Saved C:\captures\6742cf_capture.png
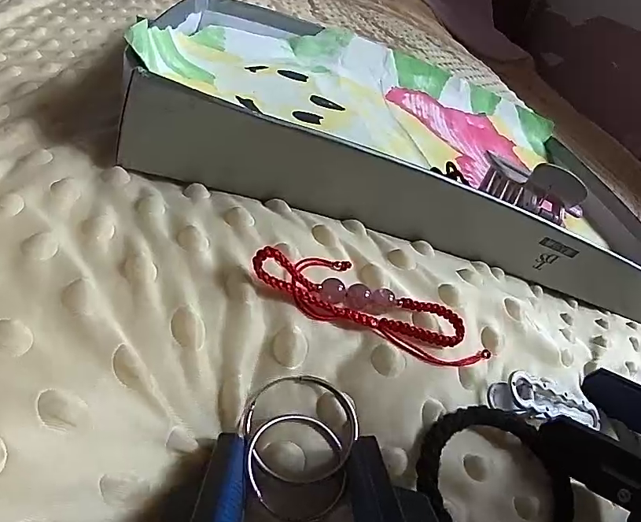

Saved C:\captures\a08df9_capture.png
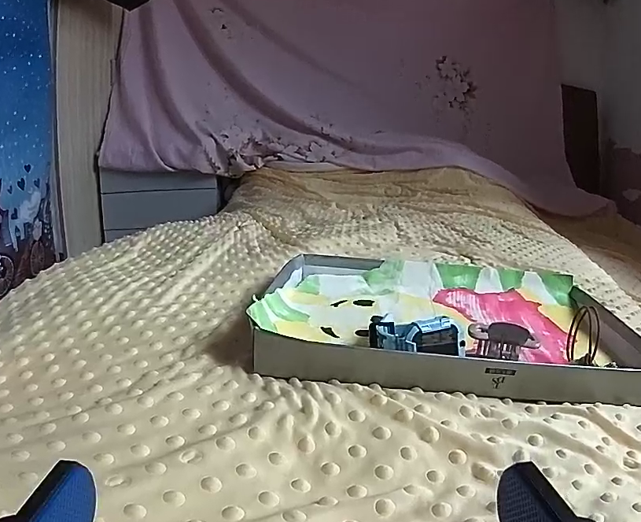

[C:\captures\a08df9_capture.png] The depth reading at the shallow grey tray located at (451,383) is 12.9 inches.
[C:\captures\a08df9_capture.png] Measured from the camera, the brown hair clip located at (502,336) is 13.8 inches away.
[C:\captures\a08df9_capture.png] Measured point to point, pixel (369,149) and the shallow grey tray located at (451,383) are 50.1 inches apart.
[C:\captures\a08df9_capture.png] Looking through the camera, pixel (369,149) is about 59.9 inches away.
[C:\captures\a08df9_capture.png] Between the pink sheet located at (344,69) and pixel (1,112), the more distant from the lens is the pink sheet located at (344,69).
